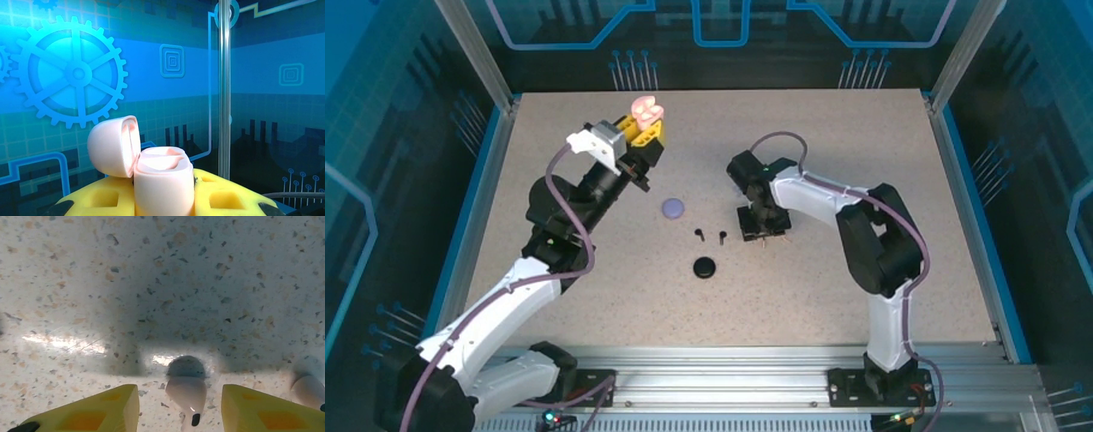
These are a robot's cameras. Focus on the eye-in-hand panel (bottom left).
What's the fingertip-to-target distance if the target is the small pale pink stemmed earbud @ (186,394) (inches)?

0.1 inches

